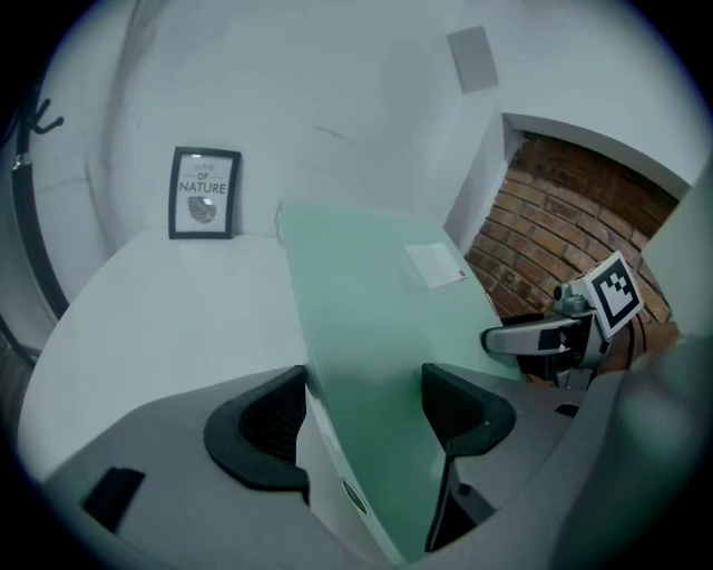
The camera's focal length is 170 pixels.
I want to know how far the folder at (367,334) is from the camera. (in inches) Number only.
3.6
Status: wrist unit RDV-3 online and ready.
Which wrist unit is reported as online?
RDV-3
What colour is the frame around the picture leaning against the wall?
Black
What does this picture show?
A gripper is around a flat, pale green object on a white table, with a framed print by the wall and another gripper on the right.
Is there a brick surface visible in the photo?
Yes, there is a brick surface on the right.
